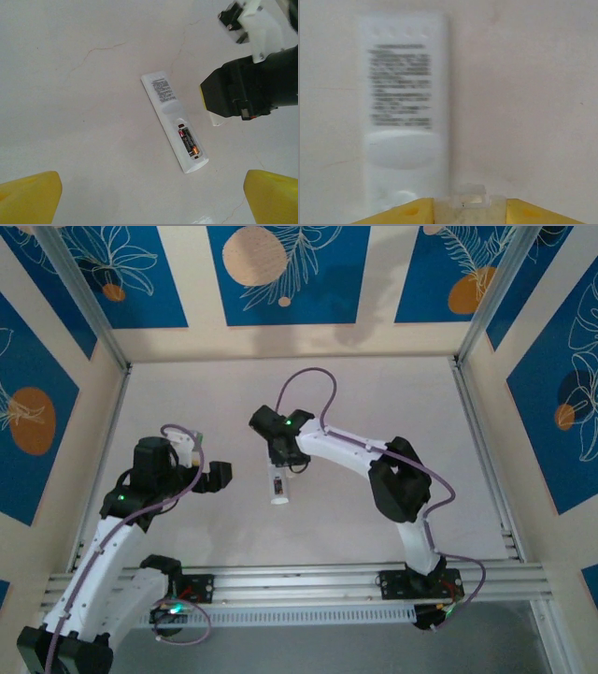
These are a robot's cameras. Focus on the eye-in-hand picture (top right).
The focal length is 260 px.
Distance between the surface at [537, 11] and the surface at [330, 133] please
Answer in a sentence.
The surface at [330, 133] lies at a distance from the surface at [537, 11] of about 0.143 metres.
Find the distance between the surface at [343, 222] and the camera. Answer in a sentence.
The camera sees the surface at [343, 222] at a depth of 0.171 metres.
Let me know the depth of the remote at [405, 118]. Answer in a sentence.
From the look of it, the remote at [405, 118] is 0.143 metres from the camera.
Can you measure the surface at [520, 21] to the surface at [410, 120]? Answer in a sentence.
Taking depth into account, the surface at [520, 21] and the surface at [410, 120] are 0.084 metres apart.
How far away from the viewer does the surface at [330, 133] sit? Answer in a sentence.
The distance from the camera to the surface at [330, 133] is 0.165 metres.
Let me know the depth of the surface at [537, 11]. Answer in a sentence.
Along the camera's viewing axis, the surface at [537, 11] is 0.149 metres out.
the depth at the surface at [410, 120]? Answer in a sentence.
Along the camera's viewing axis, the surface at [410, 120] is 0.143 metres out.
